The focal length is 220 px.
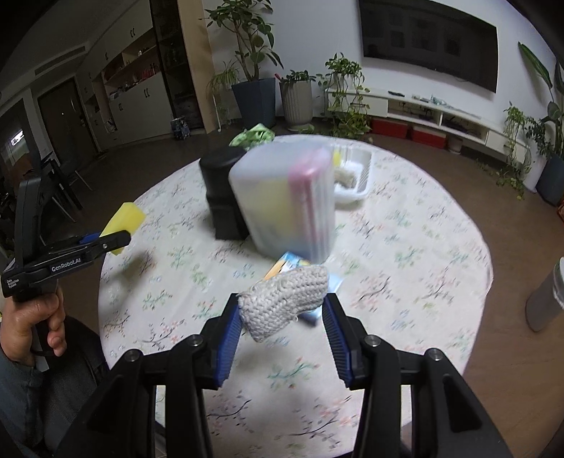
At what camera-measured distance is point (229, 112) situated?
2.27m

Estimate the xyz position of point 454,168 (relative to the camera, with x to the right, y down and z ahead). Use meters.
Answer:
(1.358, -0.509, 1.298)

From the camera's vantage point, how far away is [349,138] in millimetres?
1652

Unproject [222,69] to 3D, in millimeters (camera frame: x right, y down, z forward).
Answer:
(-678, -1847, 1986)

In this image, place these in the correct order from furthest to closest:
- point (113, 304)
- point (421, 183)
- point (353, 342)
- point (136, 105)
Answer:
point (136, 105), point (421, 183), point (113, 304), point (353, 342)

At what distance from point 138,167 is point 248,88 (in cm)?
147.0

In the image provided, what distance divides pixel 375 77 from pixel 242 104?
4.224ft

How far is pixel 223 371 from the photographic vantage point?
69mm

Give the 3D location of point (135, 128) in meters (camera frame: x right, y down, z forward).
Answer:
(-2.322, -1.653, 2.679)

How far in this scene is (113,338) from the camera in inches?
8.02

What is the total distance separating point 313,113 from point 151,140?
2.43 metres

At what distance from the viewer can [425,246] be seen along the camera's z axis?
265mm

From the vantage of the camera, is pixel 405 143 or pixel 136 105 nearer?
pixel 405 143

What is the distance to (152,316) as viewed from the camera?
0.23 meters

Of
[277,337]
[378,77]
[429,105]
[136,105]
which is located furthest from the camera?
[136,105]

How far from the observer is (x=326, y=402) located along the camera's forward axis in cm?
14.9

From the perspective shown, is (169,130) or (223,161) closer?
(223,161)

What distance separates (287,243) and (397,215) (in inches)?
7.59

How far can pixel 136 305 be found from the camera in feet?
0.80

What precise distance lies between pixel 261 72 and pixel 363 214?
6.994 feet

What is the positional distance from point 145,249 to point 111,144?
4.54 m

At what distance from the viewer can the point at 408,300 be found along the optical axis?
0.697 feet
